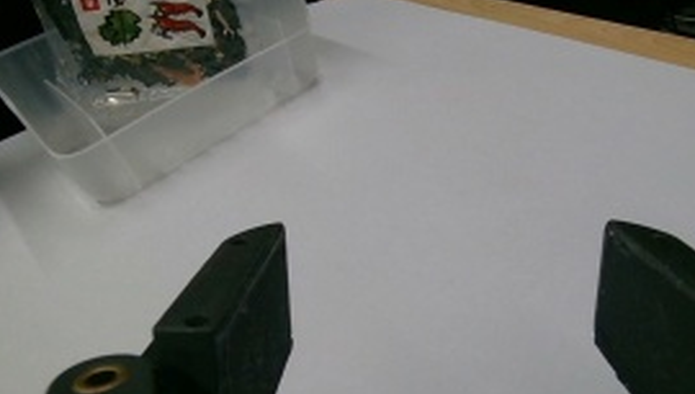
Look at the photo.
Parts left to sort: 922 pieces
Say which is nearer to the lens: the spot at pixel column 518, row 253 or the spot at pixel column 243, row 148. spot at pixel column 518, row 253
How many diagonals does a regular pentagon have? A regular pentagon has five diagonals.
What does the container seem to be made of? Translucent plastic.
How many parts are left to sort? There are 922 pieces left to sort.
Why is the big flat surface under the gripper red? It's white, not red.
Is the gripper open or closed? The gripper is open.
